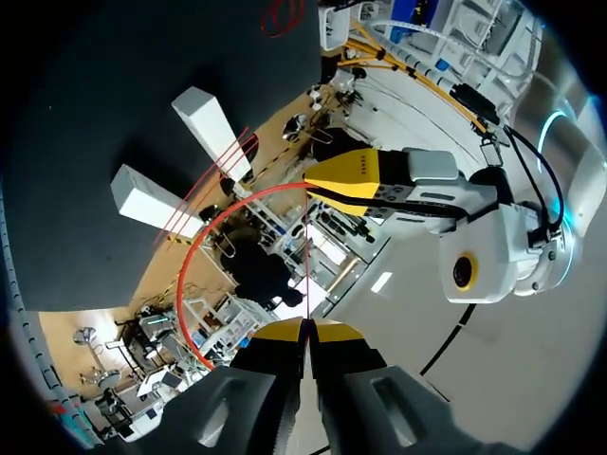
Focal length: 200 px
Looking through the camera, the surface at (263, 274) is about 166 cm away.
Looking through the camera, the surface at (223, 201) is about 202 cm away.
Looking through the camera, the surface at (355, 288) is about 573 cm away.
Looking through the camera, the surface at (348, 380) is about 5 cm away.
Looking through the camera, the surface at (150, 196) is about 31 cm away.
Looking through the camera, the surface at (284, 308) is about 219 cm away.
